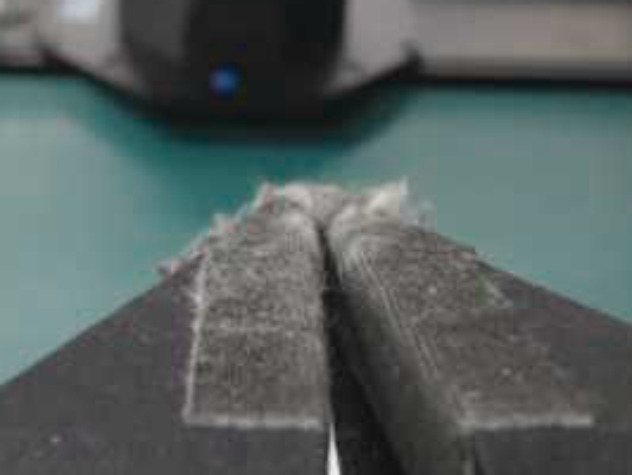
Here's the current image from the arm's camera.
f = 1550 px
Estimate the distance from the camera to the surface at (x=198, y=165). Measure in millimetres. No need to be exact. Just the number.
745
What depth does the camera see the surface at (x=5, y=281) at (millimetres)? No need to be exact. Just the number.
651
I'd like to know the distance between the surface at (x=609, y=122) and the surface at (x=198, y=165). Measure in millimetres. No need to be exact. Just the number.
220
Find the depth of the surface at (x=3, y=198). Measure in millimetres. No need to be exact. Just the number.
706
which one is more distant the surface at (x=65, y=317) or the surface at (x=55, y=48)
surface at (x=55, y=48)
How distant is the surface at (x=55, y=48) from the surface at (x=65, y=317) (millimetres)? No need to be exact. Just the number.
218
